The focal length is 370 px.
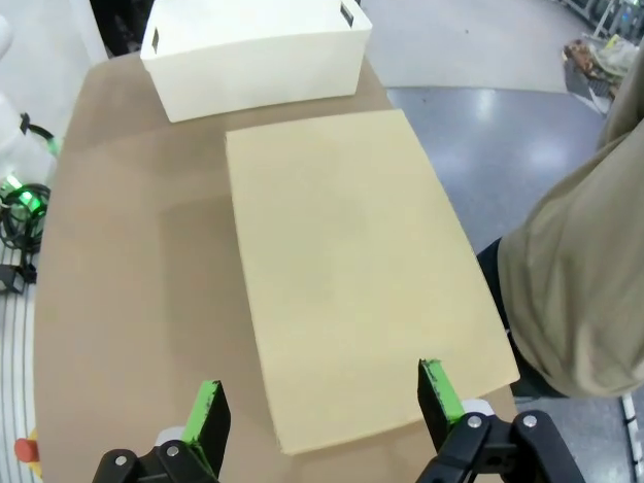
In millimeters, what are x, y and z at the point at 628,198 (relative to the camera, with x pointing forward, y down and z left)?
(352, -55, -376)

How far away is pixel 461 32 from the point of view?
2.61 meters

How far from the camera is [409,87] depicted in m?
2.17

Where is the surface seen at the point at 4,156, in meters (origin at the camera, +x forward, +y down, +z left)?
(0.553, -0.176, 0.641)

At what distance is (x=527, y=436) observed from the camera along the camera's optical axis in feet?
0.27

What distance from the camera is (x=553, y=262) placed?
488 millimetres

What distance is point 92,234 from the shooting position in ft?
1.56

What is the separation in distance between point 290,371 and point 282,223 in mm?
138

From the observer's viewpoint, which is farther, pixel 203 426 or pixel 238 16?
pixel 238 16

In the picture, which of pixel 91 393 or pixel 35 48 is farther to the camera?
pixel 35 48

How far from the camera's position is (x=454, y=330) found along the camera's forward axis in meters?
0.31

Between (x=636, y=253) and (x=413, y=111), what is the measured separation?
1.90 meters

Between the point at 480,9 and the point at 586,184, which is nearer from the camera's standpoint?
the point at 586,184

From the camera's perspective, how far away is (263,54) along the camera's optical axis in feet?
1.67

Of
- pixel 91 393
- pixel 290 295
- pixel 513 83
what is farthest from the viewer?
pixel 513 83

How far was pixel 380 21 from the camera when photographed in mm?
2576

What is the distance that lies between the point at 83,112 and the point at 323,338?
64.0cm

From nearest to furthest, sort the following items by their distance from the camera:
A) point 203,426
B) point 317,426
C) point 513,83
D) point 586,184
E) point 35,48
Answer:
point 203,426 → point 317,426 → point 586,184 → point 35,48 → point 513,83

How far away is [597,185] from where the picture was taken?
423 millimetres

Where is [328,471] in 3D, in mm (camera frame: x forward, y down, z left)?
(351, 245, -7)

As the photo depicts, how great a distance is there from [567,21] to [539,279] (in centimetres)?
453.9

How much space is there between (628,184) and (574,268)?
14.1 centimetres

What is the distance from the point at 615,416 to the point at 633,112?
1480 millimetres
